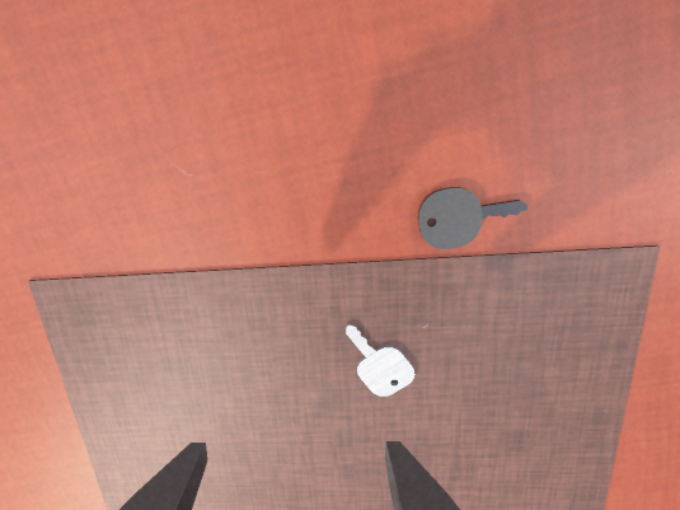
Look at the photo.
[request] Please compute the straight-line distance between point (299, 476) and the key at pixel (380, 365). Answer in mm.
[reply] 88 mm.
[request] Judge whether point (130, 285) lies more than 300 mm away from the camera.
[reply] Nope.
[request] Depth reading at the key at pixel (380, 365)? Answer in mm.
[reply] 197 mm.
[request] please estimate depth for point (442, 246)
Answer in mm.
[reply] 180 mm.
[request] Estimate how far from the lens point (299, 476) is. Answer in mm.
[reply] 223 mm.
